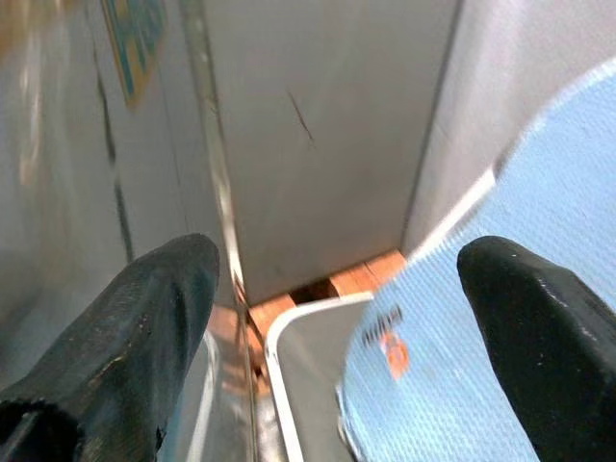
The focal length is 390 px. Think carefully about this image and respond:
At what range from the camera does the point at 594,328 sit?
6.2cm

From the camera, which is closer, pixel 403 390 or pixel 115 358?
pixel 115 358

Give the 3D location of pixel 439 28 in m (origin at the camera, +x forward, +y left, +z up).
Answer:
(0.560, -0.191, 0.290)

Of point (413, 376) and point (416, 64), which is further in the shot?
point (416, 64)

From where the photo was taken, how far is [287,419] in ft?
1.412

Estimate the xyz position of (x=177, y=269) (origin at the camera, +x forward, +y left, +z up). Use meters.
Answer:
(0.077, 0.026, -0.008)

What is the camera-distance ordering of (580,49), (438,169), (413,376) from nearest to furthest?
(413,376), (580,49), (438,169)

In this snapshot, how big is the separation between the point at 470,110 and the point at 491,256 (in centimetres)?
64.9

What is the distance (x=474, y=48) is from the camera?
60.7 cm

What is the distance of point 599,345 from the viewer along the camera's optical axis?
0.197 feet

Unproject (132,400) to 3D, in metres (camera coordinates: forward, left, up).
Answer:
(0.061, 0.028, -0.027)

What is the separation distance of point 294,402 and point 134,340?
42.4 cm

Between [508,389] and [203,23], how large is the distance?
430 mm

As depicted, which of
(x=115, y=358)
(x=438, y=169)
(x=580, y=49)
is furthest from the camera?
(x=438, y=169)

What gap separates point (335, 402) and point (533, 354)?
0.404 metres

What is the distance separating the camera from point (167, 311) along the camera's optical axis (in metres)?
0.071

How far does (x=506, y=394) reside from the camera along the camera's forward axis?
0.275ft

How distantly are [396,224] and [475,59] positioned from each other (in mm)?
343

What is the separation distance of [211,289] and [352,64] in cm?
49.5

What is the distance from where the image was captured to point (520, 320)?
0.077m

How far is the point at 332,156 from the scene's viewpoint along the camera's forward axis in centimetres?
60.9

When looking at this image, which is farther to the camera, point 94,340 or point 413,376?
point 413,376

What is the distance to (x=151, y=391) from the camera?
2.60 inches
